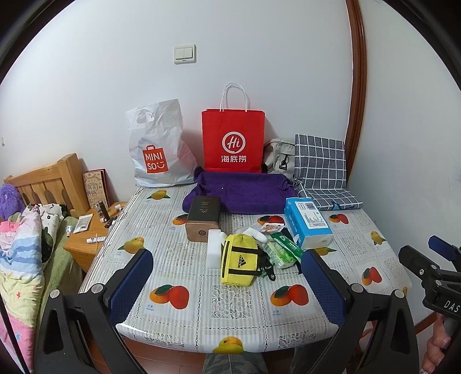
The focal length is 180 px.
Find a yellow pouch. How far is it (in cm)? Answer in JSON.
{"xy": [239, 260], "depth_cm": 34.9}
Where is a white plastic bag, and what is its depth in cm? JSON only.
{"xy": [164, 161], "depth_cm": 56.7}
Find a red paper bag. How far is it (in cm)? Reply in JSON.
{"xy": [232, 133], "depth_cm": 60.8}
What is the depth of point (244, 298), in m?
0.312
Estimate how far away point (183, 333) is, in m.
0.244
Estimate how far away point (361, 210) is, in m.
0.554
